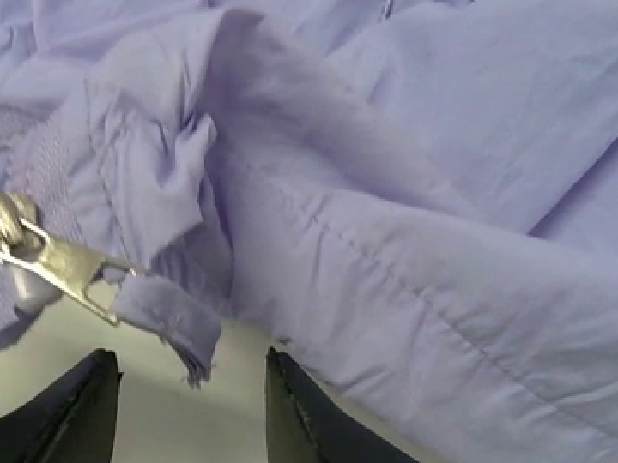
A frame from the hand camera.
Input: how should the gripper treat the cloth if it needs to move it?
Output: Pinch a fold gently and lift slowly so the cloth doesn't snag or tear.
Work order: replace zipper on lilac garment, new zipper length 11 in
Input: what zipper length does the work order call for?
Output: The work order calls for an 11 in zipper.
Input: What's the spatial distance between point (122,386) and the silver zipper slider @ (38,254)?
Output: 6.6 in
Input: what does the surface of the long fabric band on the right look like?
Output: It's lightly puckered, with a line of stitching running along it.
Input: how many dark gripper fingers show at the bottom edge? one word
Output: Two
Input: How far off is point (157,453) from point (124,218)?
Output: 6.6 in
